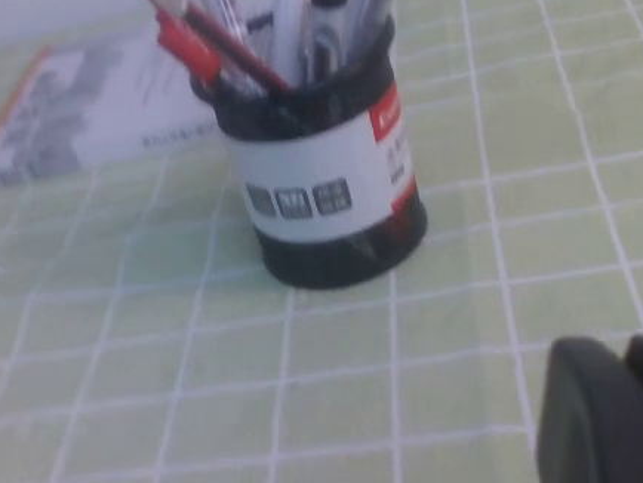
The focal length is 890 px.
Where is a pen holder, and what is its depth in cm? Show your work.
Location: (319, 153)
Edges: (242, 191), (406, 141)
Size in the image = √((406 - 242)² + (191 - 141)²) = 171 px
True size ≈ 7.6 cm
Distance from the camera = focal length · true size / size in the image = 890 · 7.6 / 171 = 39.6 cm
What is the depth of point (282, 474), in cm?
33.1
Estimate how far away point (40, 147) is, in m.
0.588
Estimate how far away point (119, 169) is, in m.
0.565
